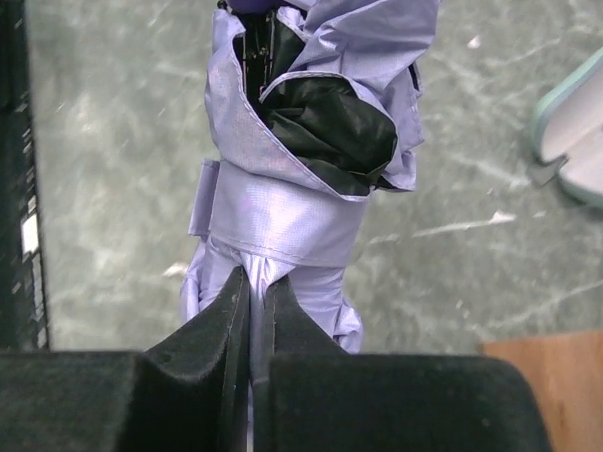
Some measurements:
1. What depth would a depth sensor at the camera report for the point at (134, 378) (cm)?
3.2 cm
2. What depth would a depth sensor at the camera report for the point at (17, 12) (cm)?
40.0 cm
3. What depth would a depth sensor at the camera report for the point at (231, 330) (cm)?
9.0 cm
